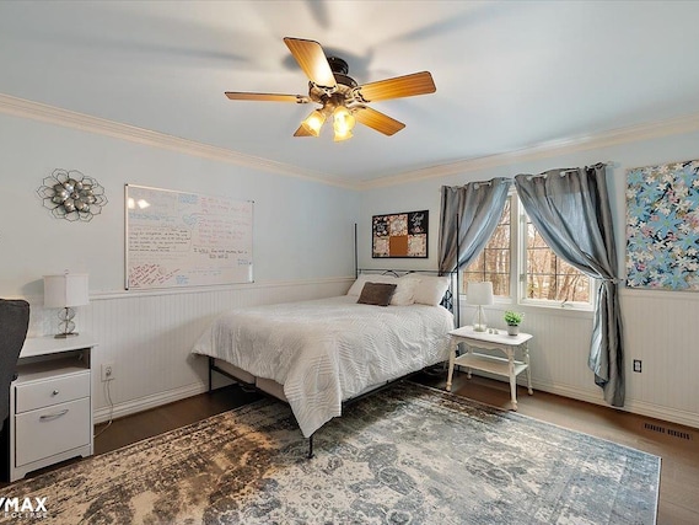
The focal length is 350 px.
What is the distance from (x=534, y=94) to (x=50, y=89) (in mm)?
3221

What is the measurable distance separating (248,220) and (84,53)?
2051 mm

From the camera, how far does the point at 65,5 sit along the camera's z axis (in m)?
1.57

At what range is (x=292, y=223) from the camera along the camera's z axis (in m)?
4.31

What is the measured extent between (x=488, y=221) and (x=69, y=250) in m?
3.84

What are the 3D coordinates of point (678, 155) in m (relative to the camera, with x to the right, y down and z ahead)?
(2.65, -0.86, 2.71)

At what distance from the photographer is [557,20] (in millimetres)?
1606

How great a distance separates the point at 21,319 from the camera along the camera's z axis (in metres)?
1.87

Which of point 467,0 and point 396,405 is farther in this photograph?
point 396,405

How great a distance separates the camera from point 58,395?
89.9 inches

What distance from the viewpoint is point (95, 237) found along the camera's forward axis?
114 inches

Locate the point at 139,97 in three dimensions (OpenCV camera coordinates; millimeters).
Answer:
(-1448, -1139, 2442)

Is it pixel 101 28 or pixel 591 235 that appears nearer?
pixel 101 28

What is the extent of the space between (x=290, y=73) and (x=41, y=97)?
5.99ft

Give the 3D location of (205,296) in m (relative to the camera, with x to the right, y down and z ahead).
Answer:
(-1.43, 0.34, 3.52)

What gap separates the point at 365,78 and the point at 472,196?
84.3 inches

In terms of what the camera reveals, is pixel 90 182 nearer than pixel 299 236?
Yes

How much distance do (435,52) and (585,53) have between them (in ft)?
2.68

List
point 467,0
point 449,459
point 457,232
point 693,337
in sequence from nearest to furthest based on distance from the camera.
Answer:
point 467,0
point 449,459
point 693,337
point 457,232

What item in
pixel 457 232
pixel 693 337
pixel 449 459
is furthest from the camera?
pixel 457 232

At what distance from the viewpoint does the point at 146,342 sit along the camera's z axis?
316 cm

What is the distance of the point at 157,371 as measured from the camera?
3223mm

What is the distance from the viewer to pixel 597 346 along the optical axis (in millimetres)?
3034
